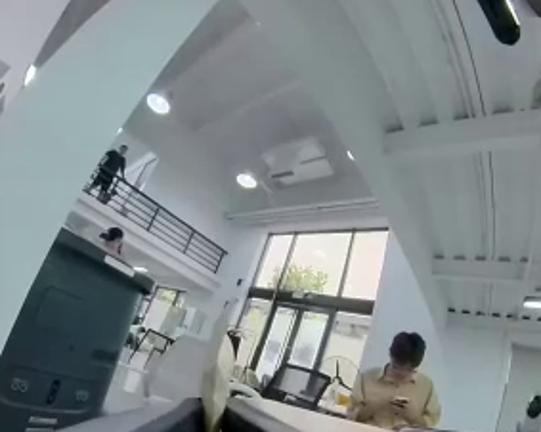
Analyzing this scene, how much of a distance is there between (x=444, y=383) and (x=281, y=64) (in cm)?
541.6

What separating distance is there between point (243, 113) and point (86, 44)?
513.0 centimetres

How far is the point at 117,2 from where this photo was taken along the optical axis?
1.817 feet

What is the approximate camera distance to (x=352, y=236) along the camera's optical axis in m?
6.21

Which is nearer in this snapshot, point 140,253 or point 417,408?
point 417,408

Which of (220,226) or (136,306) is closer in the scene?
(136,306)

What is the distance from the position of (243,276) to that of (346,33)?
5.94 meters

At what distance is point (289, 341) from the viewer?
18.267 ft

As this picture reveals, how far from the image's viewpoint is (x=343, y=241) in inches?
246.22

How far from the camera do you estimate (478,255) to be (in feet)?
9.15

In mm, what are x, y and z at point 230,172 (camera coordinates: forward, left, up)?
(7095, 969, 1075)

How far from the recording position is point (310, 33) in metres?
1.33

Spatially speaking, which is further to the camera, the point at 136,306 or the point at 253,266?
the point at 253,266

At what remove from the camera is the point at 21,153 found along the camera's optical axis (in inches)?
15.52

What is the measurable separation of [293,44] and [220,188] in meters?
6.00

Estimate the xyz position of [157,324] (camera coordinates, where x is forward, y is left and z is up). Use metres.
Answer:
(6.167, 2.651, -2.568)

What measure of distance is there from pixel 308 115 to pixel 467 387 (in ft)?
16.33

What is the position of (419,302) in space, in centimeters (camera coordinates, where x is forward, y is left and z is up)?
(464.8, -258.1, -140.1)

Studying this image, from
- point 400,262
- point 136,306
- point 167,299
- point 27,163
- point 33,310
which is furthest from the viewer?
point 167,299

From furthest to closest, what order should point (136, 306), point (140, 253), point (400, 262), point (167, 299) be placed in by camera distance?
1. point (167, 299)
2. point (140, 253)
3. point (400, 262)
4. point (136, 306)

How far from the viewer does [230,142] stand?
20.251 ft

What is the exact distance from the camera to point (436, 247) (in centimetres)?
298.5

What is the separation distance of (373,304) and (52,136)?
5.54 m
